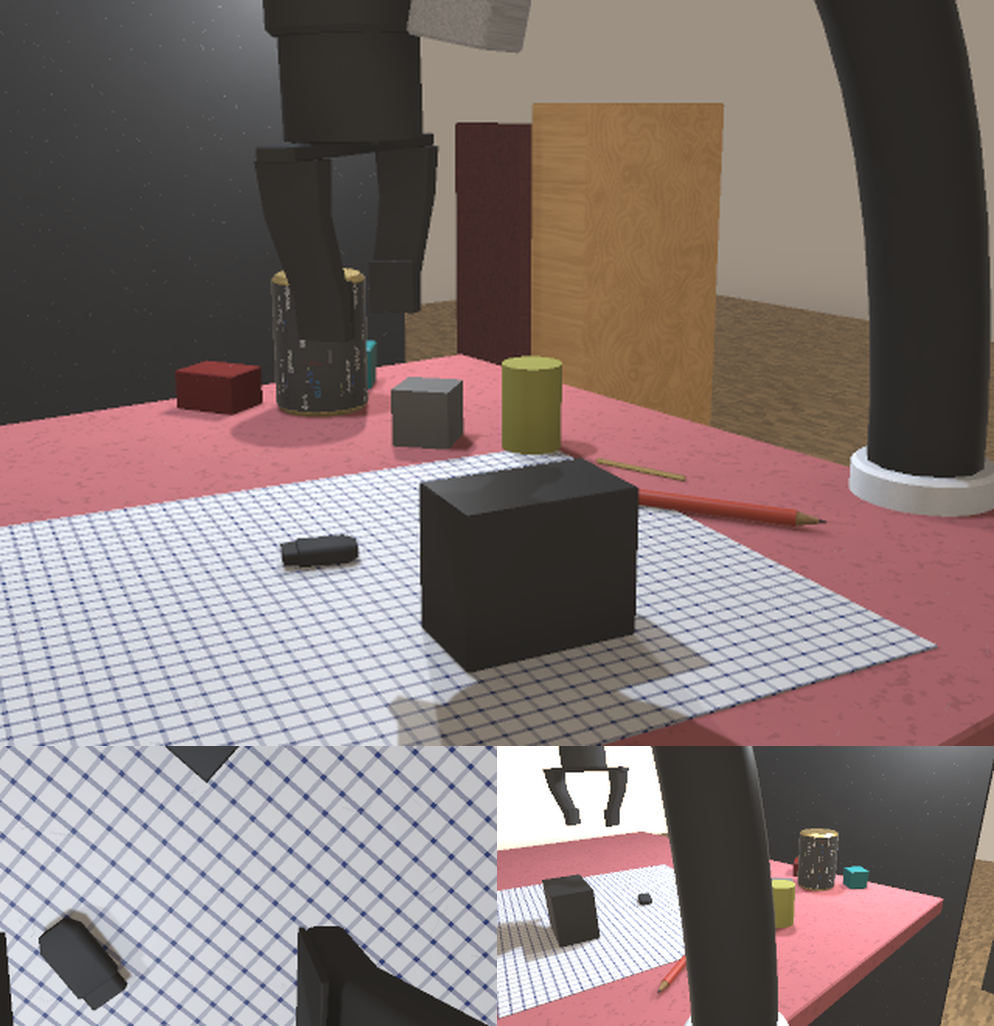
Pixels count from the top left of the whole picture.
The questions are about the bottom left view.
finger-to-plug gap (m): 0.148
